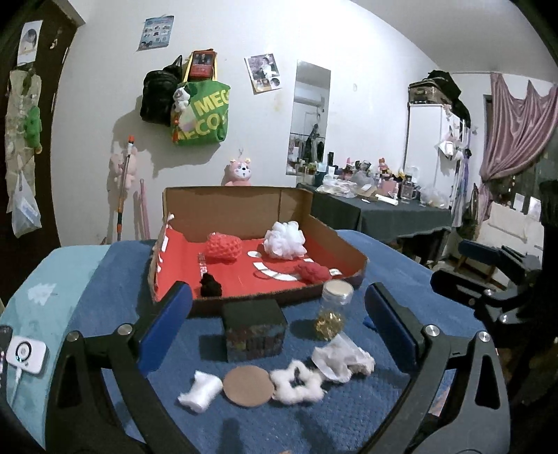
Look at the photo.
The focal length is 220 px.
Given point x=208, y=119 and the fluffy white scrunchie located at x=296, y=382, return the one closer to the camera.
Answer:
The fluffy white scrunchie located at x=296, y=382, I think.
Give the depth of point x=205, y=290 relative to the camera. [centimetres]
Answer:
About 30.6 cm.
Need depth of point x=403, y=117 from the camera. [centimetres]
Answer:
Close to 174.2 cm.
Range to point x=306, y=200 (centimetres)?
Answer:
Roughly 55.9 cm.
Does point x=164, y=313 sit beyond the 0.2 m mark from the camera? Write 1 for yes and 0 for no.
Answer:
0
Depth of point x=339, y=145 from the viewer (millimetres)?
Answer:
Its depth is about 1580 mm.
